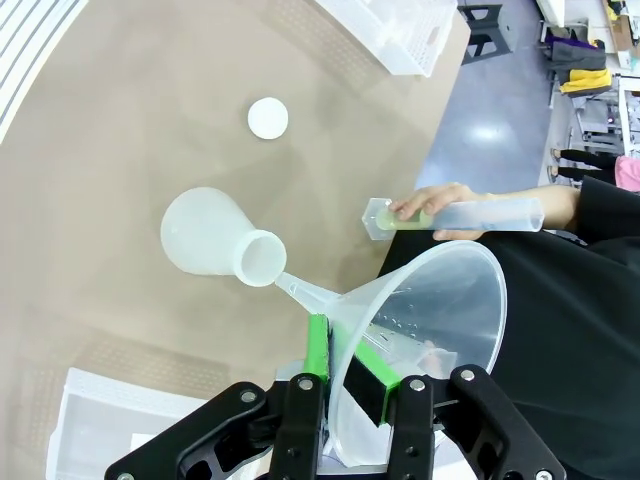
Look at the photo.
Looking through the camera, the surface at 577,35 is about 241.5 cm away.
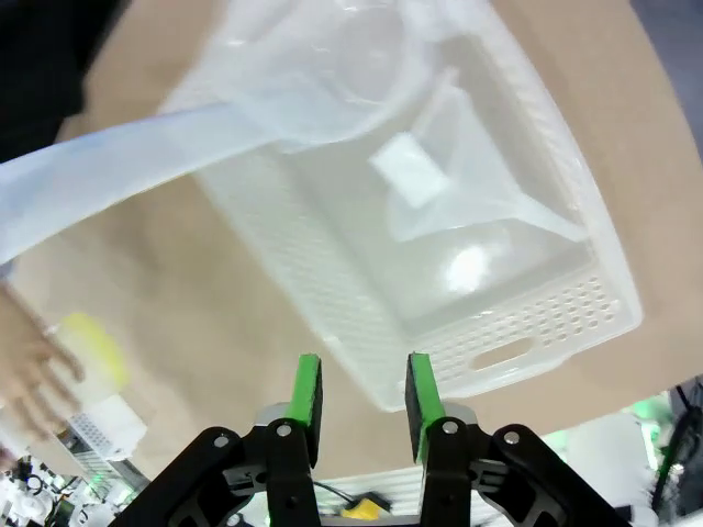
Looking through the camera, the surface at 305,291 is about 29.0 cm away.
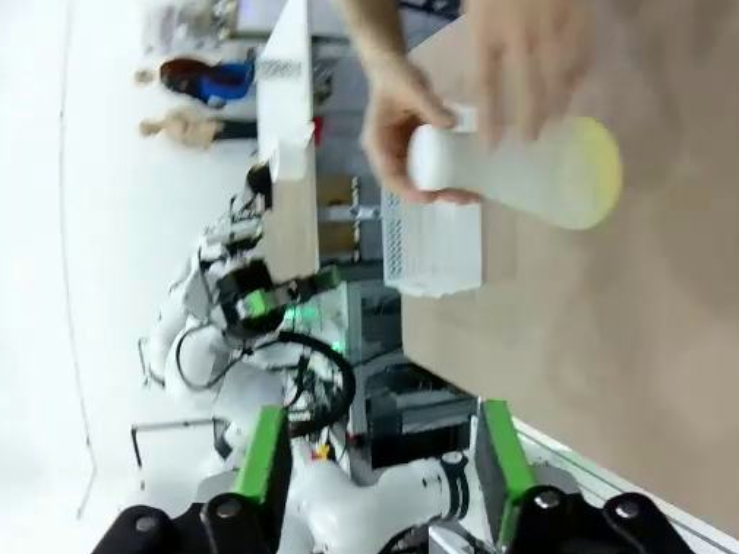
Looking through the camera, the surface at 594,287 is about 54.7 cm away.
